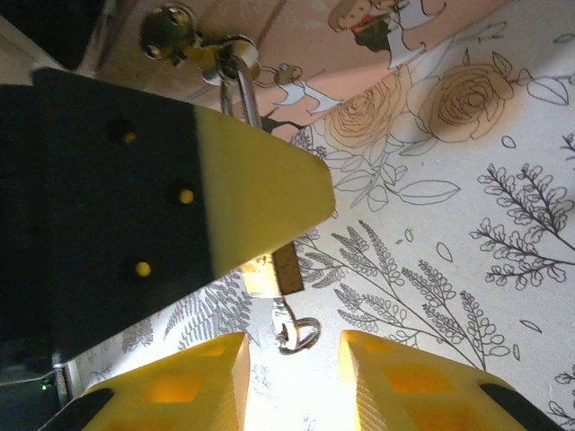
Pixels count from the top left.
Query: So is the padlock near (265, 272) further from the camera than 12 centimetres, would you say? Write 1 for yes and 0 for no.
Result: 0
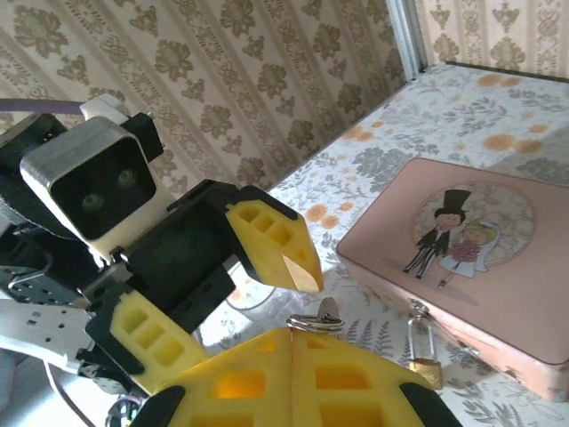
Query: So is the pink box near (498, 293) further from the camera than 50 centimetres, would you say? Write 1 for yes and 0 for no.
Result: 0
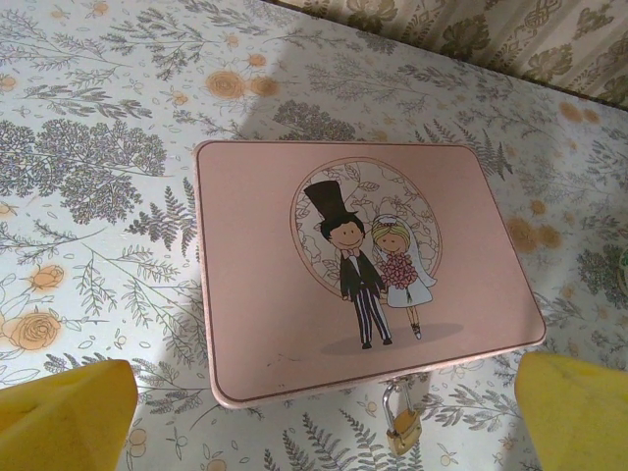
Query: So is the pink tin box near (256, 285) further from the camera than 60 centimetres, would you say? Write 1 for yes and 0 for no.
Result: 0
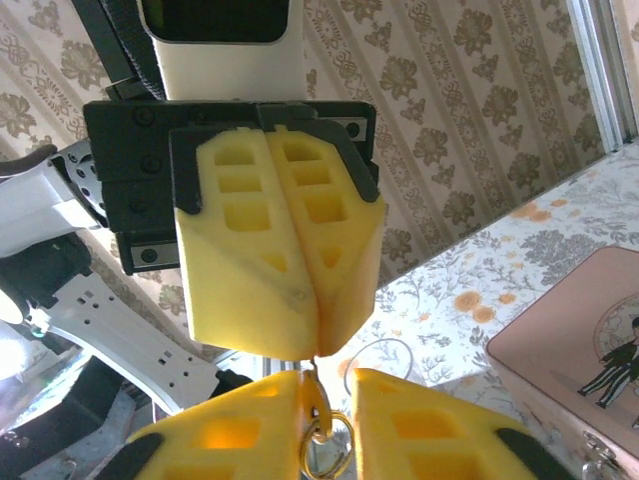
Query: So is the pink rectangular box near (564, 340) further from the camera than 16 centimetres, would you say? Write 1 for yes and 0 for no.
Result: 1
